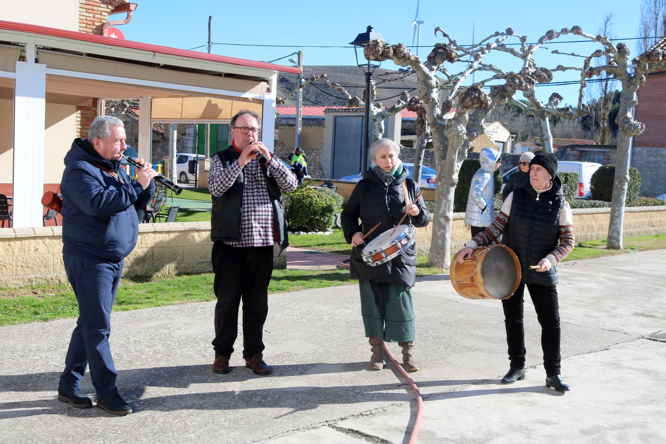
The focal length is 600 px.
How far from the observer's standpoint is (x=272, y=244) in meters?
4.50

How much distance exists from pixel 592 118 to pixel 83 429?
49530mm

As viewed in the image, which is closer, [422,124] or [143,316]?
[143,316]

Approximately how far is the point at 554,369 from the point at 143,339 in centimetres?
337

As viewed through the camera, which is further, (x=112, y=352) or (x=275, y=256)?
(x=275, y=256)

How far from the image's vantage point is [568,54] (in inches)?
533

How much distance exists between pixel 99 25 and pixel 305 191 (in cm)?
518

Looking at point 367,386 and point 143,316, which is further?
point 143,316

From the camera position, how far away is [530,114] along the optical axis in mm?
14758

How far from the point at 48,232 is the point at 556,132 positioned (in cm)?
6025

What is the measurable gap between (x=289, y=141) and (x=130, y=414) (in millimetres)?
31576

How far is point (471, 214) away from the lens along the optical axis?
7.85 meters

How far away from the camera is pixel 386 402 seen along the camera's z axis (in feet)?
13.3

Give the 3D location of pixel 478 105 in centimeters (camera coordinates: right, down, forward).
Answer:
(218, -175, 899)

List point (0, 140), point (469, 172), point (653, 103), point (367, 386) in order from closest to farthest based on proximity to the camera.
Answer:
point (367, 386) → point (0, 140) → point (469, 172) → point (653, 103)

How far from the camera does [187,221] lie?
13.5 meters

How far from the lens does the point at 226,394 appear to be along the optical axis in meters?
4.08

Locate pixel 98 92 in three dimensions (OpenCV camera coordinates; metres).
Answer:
(-4.71, -2.60, 12.07)

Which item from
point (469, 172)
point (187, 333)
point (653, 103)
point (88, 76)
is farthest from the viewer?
point (653, 103)

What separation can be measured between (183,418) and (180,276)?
4424 mm

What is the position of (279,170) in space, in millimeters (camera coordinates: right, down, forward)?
(-392, -380, 4398)

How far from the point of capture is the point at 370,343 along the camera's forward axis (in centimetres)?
477

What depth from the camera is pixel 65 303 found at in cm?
629
